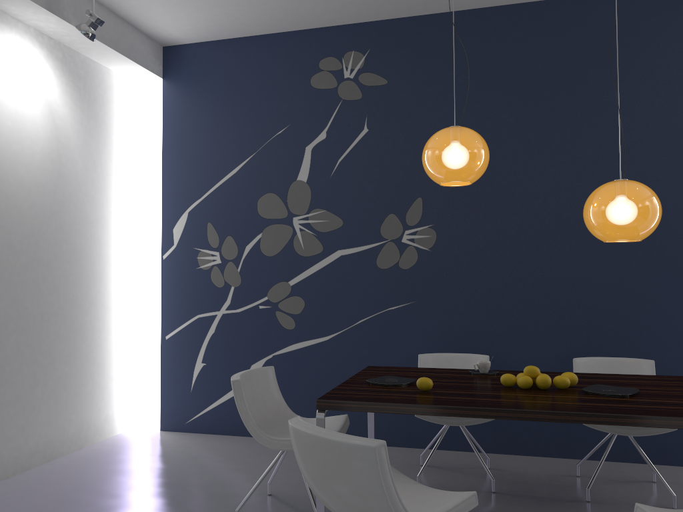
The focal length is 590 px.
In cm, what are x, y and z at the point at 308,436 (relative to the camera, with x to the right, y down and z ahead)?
(-12, 65, 212)

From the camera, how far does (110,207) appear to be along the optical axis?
5.15 meters

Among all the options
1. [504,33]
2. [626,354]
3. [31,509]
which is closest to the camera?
[31,509]

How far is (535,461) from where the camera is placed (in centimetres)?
435

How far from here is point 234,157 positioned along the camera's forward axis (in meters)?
5.21

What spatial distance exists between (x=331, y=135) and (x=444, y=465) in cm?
275

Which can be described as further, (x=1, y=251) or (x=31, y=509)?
(x=1, y=251)

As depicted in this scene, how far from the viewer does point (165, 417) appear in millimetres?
5294

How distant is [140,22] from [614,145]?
391cm

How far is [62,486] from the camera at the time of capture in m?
3.88

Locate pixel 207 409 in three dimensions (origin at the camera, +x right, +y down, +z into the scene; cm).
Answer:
(-117, 134, 519)

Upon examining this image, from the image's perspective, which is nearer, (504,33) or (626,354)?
(626,354)

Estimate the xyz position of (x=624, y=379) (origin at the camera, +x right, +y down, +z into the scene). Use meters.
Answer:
(1.56, 0.68, 3.27)

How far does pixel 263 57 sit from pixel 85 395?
322cm

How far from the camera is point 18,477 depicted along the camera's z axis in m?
4.07

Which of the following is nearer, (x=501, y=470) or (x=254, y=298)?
(x=501, y=470)

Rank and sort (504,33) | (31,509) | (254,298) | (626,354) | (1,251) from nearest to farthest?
(31,509) → (1,251) → (626,354) → (504,33) → (254,298)

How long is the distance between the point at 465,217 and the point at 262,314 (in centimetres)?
189

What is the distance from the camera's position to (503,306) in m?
4.57

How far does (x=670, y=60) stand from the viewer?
4331mm

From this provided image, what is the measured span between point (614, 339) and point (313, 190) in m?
2.61

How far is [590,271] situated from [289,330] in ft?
7.98

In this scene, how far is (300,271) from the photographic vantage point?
5.01m
